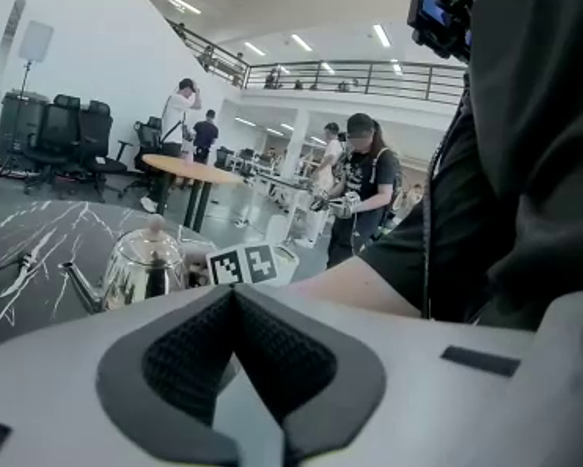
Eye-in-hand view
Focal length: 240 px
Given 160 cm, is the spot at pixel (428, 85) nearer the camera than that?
No.

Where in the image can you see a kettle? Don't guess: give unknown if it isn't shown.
(139, 271)

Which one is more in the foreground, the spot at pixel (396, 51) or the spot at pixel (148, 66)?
The spot at pixel (148, 66).

